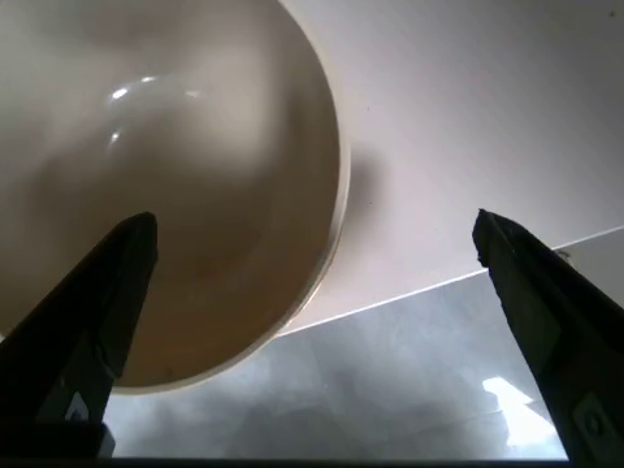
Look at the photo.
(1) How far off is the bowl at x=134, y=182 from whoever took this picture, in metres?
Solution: Around 0.171 m
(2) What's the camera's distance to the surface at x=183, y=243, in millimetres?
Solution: Around 172 mm
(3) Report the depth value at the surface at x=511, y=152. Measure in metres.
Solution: Around 0.165 m
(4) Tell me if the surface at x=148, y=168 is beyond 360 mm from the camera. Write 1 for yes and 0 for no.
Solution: 0
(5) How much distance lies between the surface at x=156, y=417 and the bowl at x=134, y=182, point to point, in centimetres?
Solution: Around 58.0 cm
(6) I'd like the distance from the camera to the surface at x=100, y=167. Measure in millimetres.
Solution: Around 164 mm
